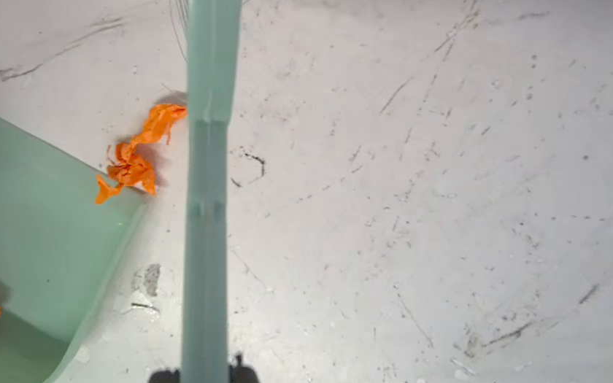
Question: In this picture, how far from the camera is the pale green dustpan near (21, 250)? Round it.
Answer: 30cm

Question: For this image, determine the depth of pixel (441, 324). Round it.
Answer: 27cm

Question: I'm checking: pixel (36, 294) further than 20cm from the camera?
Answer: yes

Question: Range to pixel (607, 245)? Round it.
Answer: 26cm

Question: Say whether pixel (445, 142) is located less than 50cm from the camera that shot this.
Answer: yes

